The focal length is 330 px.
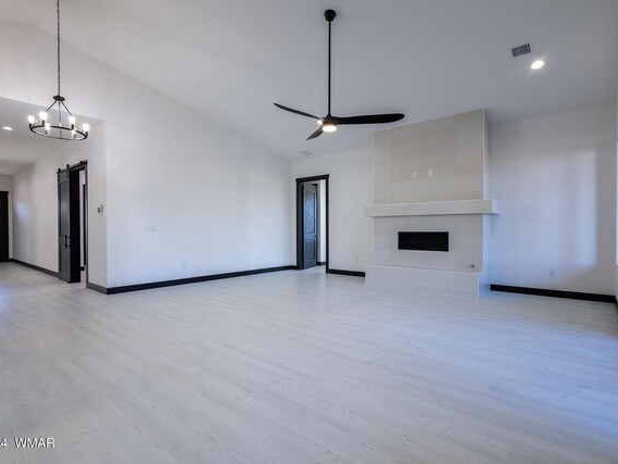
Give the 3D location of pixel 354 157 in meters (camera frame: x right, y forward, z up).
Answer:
(1.14, 8.25, 1.87)

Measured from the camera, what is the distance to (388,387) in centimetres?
258

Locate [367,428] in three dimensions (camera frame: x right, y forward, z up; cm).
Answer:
(36, 205, -122)

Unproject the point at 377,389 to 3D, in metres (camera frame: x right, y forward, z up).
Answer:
(0.53, 2.54, -1.21)

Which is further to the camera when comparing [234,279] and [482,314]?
[234,279]

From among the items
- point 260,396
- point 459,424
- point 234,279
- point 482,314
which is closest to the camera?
point 459,424

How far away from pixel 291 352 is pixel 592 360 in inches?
112

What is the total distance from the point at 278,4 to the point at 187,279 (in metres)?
5.47

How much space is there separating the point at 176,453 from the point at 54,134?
7.52 meters

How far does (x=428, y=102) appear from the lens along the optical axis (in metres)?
5.80

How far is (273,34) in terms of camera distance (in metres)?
4.68

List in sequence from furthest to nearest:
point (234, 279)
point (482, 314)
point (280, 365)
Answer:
1. point (234, 279)
2. point (482, 314)
3. point (280, 365)

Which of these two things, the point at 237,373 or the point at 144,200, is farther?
the point at 144,200

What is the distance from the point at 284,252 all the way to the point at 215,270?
227cm

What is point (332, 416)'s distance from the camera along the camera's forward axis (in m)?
2.18

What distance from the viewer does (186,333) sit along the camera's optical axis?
3965 mm

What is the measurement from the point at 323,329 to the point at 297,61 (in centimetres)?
402

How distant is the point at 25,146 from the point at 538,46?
33.9 ft

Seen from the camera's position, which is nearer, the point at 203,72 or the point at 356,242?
the point at 203,72

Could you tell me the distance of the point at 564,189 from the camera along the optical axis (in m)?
5.62

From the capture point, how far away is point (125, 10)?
482cm

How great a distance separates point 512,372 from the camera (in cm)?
281

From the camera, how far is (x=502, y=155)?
6252 millimetres
